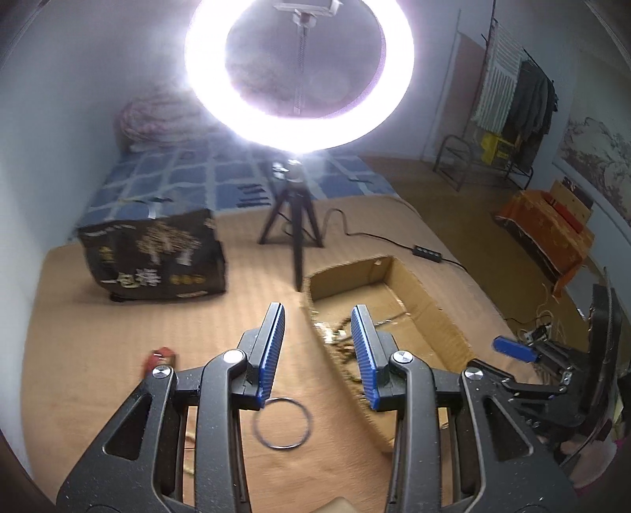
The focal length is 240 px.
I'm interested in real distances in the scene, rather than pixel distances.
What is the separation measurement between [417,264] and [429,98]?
1.823 metres

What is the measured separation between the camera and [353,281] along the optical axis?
390 mm

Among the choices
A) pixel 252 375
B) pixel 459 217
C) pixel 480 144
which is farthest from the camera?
pixel 480 144

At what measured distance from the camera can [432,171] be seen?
181.4cm

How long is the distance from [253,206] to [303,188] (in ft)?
0.866

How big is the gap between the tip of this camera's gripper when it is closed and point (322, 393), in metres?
0.208

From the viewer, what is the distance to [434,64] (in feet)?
4.390

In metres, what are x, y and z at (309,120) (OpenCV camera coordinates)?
(-0.008, -0.158, 0.269)

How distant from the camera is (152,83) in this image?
624mm

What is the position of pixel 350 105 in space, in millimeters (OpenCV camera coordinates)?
(42, -177, 261)

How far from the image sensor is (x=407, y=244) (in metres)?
0.521

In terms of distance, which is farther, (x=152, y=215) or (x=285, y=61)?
(x=152, y=215)

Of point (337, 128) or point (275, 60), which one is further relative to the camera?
point (337, 128)

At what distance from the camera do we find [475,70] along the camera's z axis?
4.573ft

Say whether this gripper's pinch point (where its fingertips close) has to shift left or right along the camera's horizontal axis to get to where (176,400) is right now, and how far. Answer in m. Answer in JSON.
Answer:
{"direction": "left", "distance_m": 0.046}

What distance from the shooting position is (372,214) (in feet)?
1.939

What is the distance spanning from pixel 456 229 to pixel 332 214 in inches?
39.30

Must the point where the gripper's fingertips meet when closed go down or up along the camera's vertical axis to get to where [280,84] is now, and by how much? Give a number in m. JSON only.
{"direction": "up", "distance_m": 0.226}

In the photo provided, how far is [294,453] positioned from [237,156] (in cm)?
85.2

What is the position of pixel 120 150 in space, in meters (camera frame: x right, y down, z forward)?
(-0.854, -0.427, 0.730)

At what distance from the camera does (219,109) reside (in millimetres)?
235

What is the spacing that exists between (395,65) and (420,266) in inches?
14.91

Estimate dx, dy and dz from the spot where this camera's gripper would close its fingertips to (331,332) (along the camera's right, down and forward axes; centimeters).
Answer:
(2.1, 8.5, 20.5)

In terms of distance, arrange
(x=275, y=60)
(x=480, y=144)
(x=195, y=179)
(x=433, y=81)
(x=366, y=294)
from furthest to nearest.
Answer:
(x=480, y=144)
(x=433, y=81)
(x=195, y=179)
(x=366, y=294)
(x=275, y=60)

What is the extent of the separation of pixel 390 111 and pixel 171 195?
57.1cm

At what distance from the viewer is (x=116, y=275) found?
282mm

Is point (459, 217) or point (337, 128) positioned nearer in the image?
point (337, 128)
